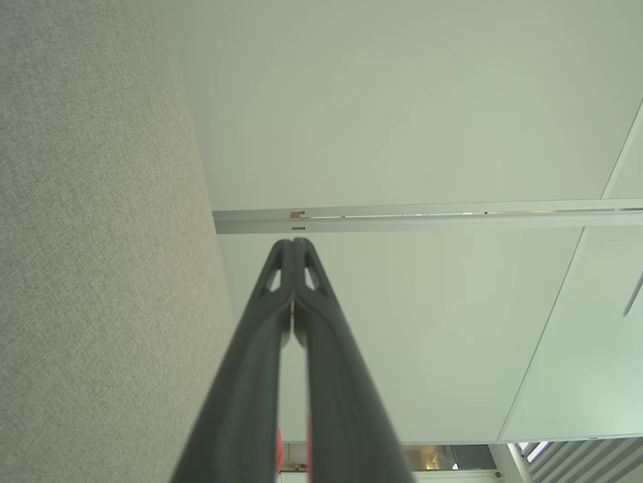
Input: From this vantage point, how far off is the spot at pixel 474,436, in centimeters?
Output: 136.7
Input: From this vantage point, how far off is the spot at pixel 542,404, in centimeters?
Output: 124.3
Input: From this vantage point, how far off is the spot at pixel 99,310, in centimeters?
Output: 20.8
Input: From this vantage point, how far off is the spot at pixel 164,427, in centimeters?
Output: 30.1
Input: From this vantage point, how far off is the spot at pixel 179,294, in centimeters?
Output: 33.4
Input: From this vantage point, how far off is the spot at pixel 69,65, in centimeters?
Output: 17.8
